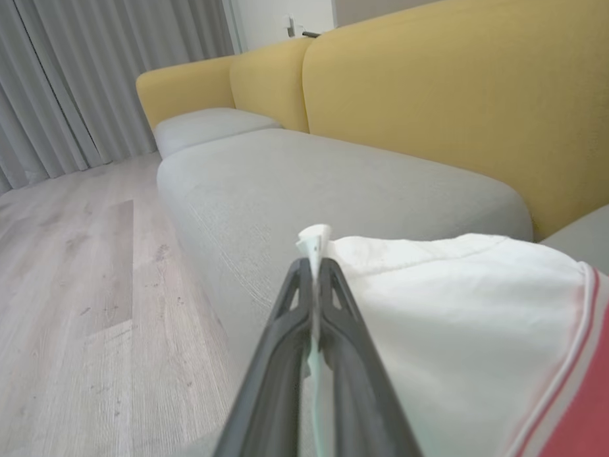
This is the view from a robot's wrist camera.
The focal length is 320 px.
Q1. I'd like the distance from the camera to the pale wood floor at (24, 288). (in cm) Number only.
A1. 121.7

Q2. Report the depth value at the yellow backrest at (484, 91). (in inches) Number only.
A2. 25.5

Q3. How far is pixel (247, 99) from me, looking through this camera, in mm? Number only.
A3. 2087

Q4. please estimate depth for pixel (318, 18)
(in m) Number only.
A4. 1.655

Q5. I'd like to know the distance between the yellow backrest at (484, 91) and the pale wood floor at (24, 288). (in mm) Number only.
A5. 1632

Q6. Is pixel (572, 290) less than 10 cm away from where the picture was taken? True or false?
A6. False

